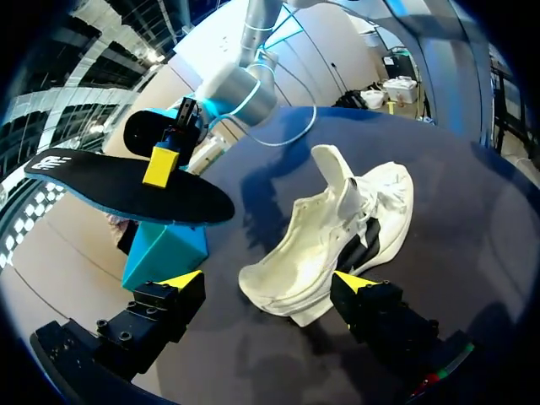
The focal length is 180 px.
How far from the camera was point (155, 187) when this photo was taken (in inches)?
4.91

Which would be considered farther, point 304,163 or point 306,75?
point 306,75

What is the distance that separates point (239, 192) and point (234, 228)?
0.15 m

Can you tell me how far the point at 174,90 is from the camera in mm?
1598

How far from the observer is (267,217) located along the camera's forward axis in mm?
408

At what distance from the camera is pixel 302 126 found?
608 mm

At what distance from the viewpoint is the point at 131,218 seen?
0.290 ft

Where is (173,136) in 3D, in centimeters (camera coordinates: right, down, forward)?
(-11.2, -8.3, 17.8)

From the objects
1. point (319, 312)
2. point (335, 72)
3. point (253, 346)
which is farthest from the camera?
point (335, 72)

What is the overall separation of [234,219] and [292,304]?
13.26 inches

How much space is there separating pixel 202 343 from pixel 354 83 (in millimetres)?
2975

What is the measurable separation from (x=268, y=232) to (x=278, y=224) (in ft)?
0.09

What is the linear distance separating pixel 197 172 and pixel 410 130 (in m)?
1.96

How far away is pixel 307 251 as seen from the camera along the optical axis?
22.4 cm

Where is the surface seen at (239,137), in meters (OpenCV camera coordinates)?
(-0.374, -0.888, 2.166)

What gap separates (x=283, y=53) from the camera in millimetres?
1570

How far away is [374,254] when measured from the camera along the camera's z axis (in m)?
0.18

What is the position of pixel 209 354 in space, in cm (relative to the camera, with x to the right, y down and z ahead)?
(-11.5, 29.1, 24.6)

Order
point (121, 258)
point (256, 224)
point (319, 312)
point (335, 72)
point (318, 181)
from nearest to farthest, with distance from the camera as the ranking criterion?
point (319, 312)
point (318, 181)
point (256, 224)
point (121, 258)
point (335, 72)

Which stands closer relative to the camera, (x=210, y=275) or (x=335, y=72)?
(x=210, y=275)

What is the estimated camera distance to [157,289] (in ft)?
0.22

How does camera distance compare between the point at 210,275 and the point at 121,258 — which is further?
the point at 121,258

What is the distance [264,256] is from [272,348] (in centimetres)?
17.9
